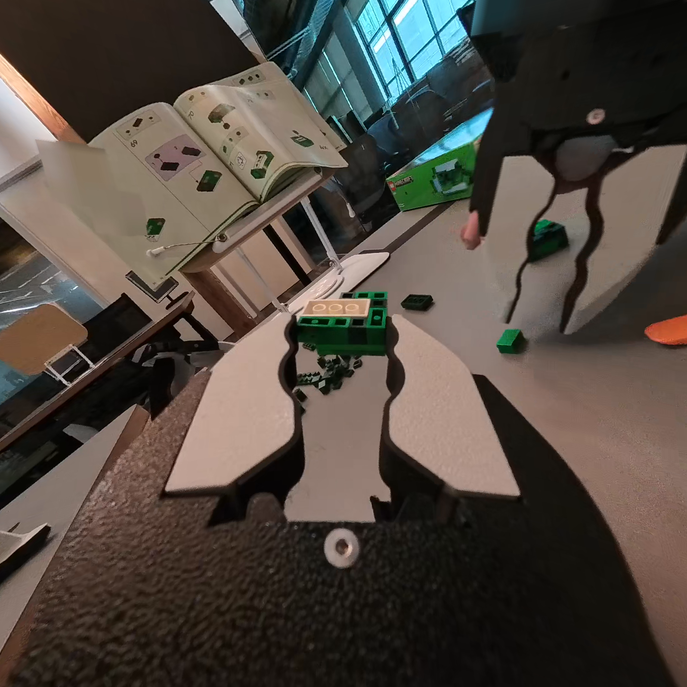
Q1. How far off is point (x=325, y=476) from whoever took this picture, in cm? Reply in plain English.
A1. About 20.8 centimeters from the camera.

Q2. Tell me if point (x=596, y=245) is beyond 9.7 centimeters from the camera. Reply YES or NO.
A2. YES

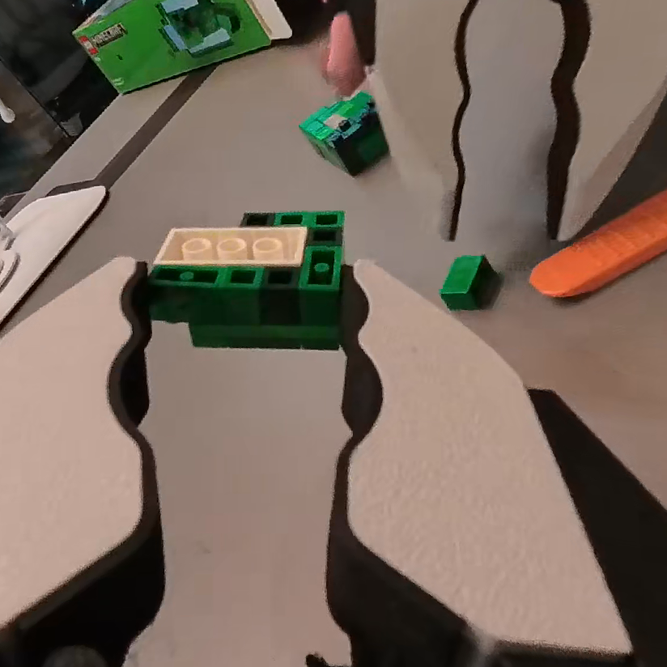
Q3. How far off is point (x=558, y=645) from whoever took this picture, in cm? Reply in plain English.
A3. About 6.7 centimeters from the camera.

Q4. Tell me if point (x=651, y=635) is beyond 3 centimeters from the camera. Reply YES or NO.
A4. YES

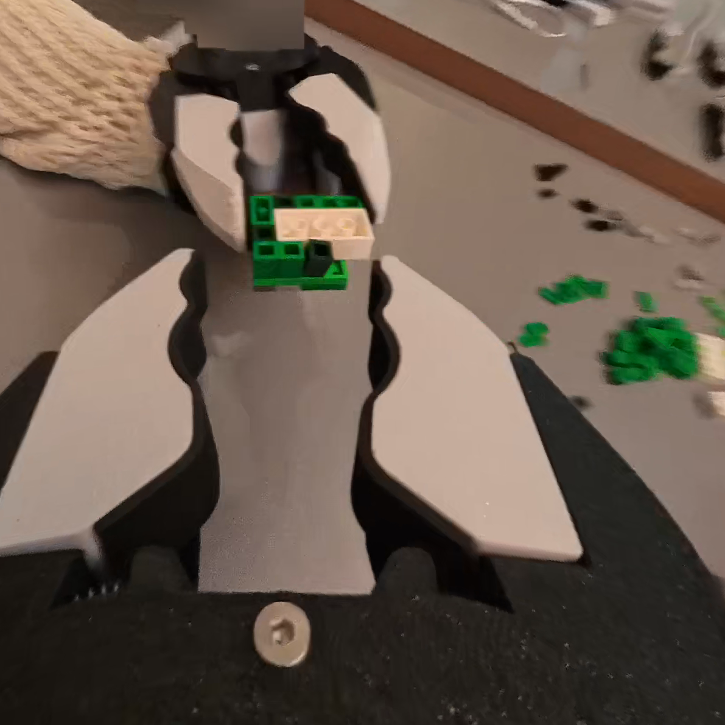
Q5. How far off is point (x=514, y=144) from whoever took this picture, in cm? Reply in plain English.
A5. About 42.4 centimeters from the camera.

Q6. Tell me if point (x=397, y=175) is beyond 15 centimeters from the camera. Reply YES or NO.
A6. YES

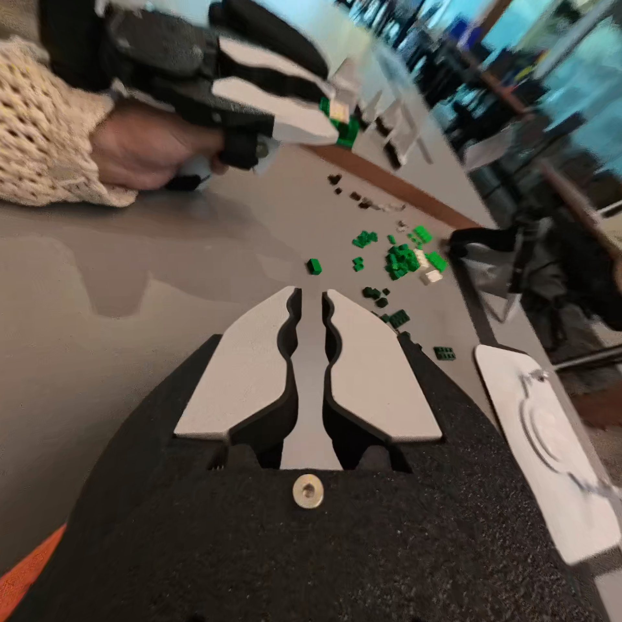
Q7. How far off is point (x=400, y=7) from whoever took this picture, in cm? Reply in plain English.
A7. About 366.6 centimeters from the camera.

Q8. Tell me if point (x=78, y=59) is beyond 10 centimeters from the camera. Reply YES or NO.
A8. YES

